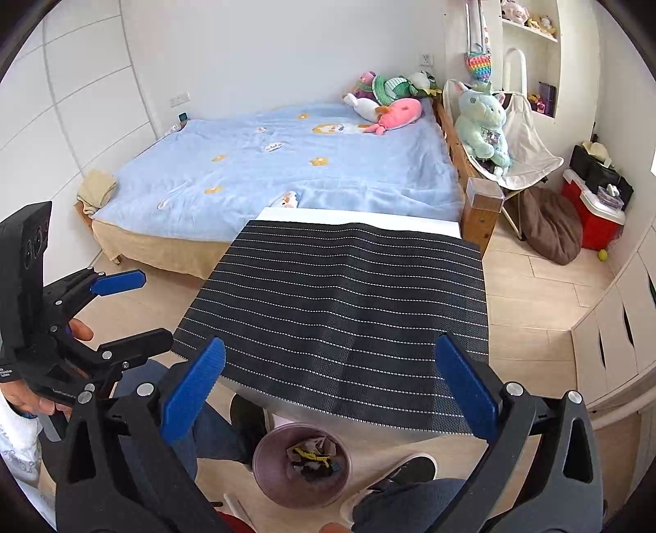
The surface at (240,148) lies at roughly 105.9 cm from the camera.
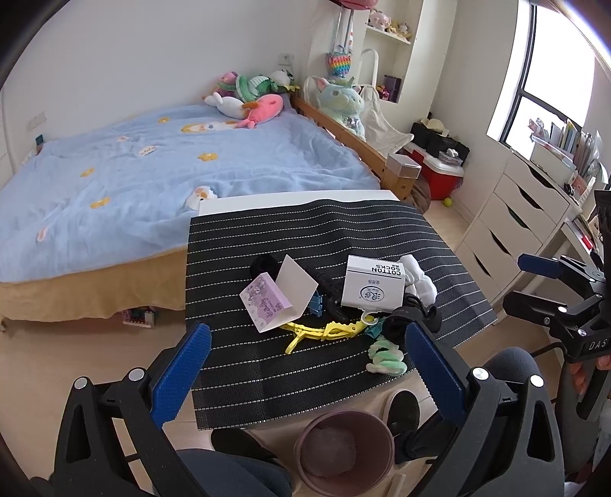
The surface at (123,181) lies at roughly 51.2 cm from the camera.
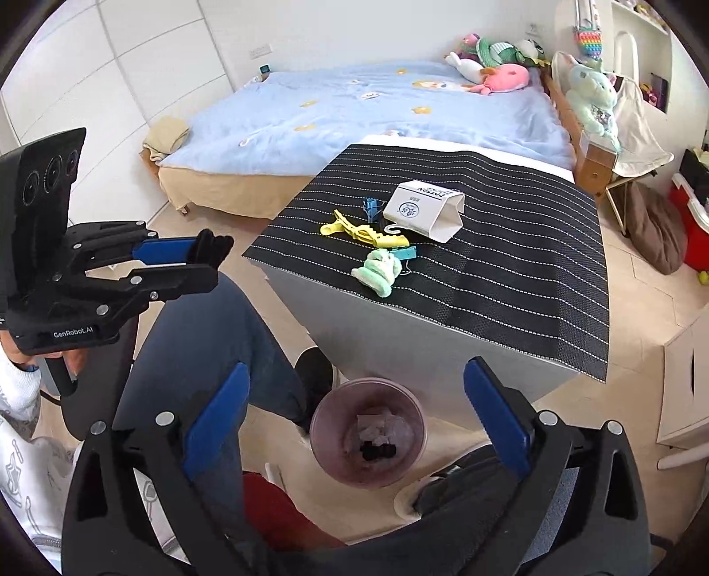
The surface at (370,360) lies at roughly 43.8 cm from the camera.
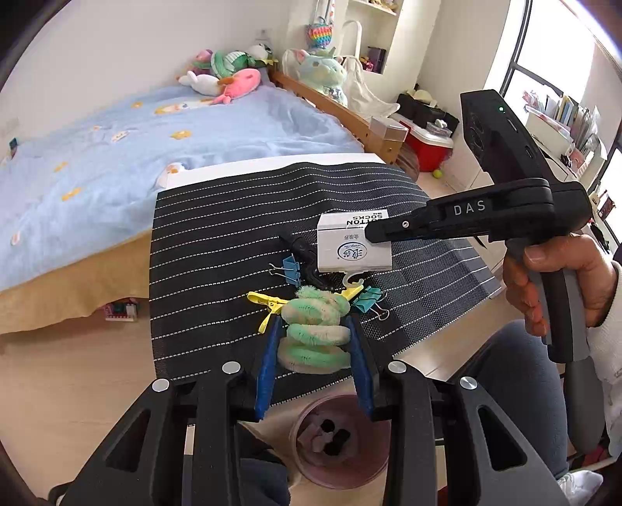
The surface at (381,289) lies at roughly 23.1 cm from the camera.
